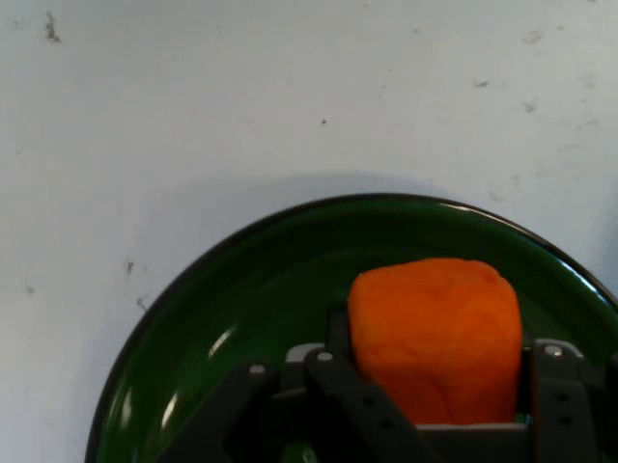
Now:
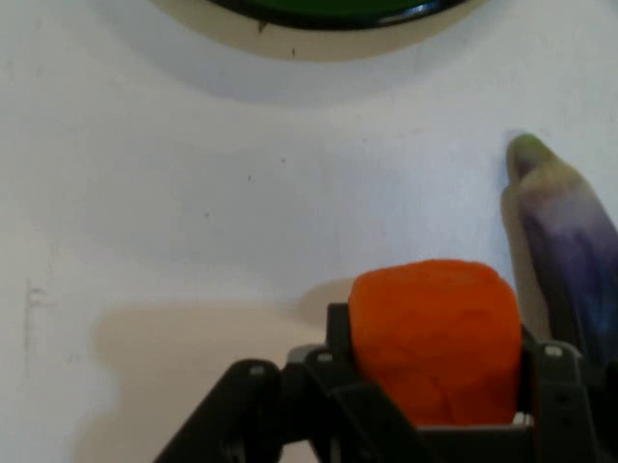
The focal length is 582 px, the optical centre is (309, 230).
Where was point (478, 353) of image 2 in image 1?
moved
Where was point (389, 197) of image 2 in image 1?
out of view
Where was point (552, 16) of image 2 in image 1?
out of view
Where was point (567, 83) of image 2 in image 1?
out of view
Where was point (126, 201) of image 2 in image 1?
out of view
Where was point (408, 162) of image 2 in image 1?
out of view
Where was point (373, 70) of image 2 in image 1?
out of view
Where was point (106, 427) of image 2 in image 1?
out of view
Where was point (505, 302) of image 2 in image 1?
moved
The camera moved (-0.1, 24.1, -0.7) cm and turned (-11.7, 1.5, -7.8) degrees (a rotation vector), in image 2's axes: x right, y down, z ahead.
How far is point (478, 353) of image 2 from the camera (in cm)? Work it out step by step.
Same point in image 1: it moved, so can't triangulate
Depth by eye ~ 14.4 cm
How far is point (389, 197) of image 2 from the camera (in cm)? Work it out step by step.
Same point in image 1: out of view, so can't triangulate
Depth by eye ~ 25.0 cm
